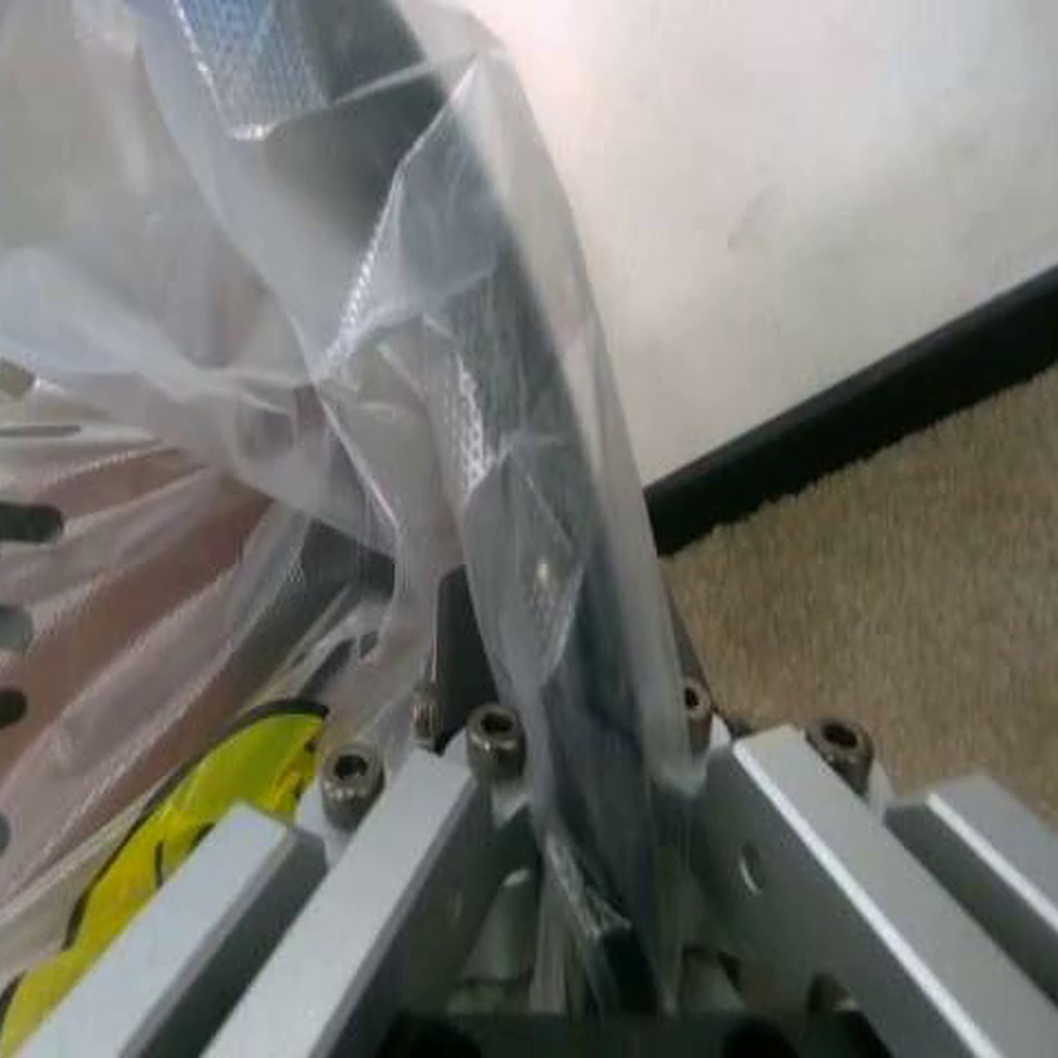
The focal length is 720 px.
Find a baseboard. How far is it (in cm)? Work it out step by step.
Pixel: (1015, 336)
Opposite edges: (873, 363), (911, 430)
Size in the image = √((911 - 873)² + (430 - 363)²) = 77 px
Physical size ≈ 4.5 cm
Distance from the camera = focal length · physical size / size in the image = 720 · 4.5 / 77 = 42.1 cm
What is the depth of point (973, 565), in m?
0.397
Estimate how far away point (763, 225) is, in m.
0.383
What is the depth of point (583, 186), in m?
0.366
